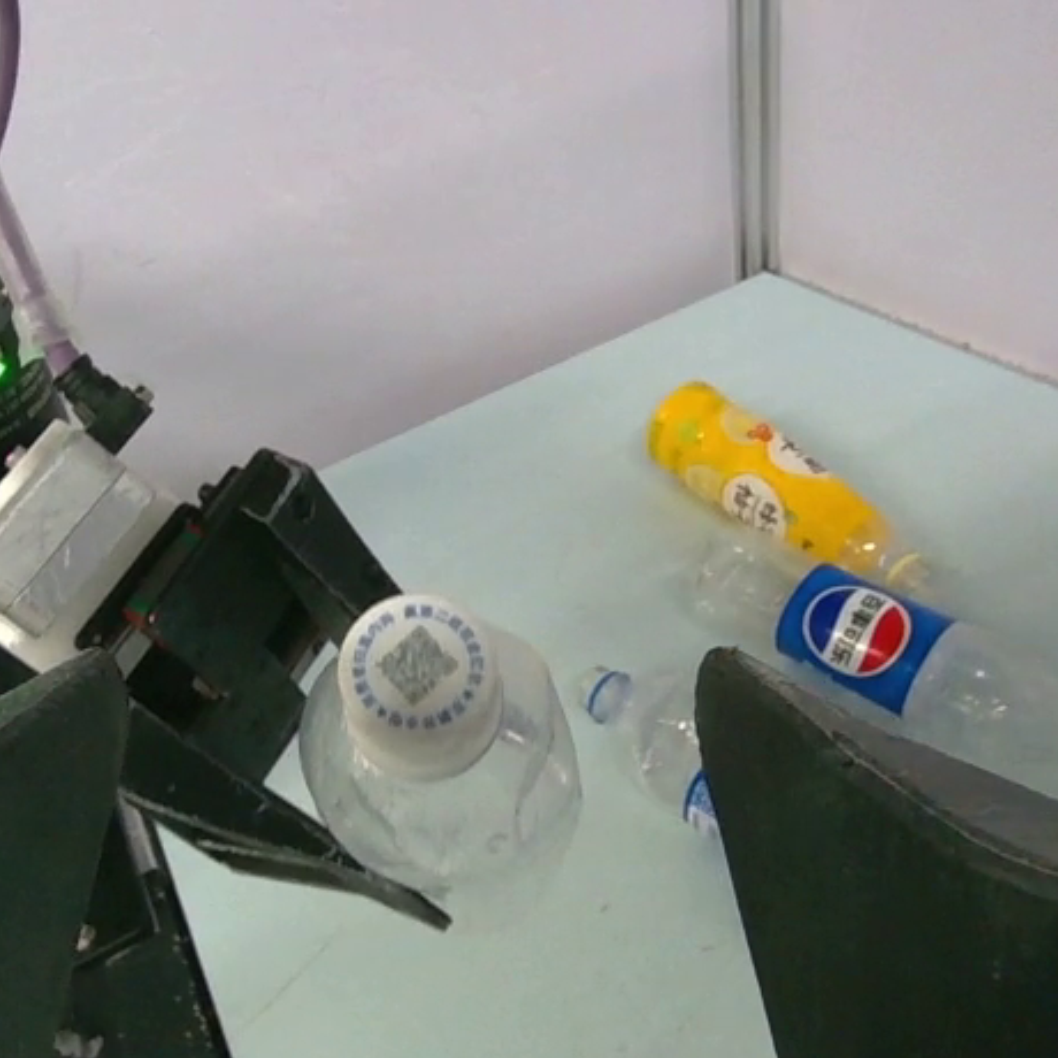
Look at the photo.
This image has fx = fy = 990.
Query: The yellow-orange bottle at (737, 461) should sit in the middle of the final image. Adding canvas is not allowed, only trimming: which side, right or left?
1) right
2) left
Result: 2) left
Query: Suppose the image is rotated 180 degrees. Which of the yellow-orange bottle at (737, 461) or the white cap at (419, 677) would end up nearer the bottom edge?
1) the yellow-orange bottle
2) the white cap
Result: 1) the yellow-orange bottle
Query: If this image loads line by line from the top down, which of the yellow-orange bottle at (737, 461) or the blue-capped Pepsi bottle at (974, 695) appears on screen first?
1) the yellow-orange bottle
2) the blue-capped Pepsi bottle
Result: 1) the yellow-orange bottle
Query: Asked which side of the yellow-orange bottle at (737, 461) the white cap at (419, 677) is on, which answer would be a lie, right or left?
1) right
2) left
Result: 1) right
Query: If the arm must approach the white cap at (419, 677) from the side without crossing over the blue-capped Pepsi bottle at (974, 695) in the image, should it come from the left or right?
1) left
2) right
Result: 1) left
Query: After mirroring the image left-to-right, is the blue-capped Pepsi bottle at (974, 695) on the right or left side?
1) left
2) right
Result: 1) left
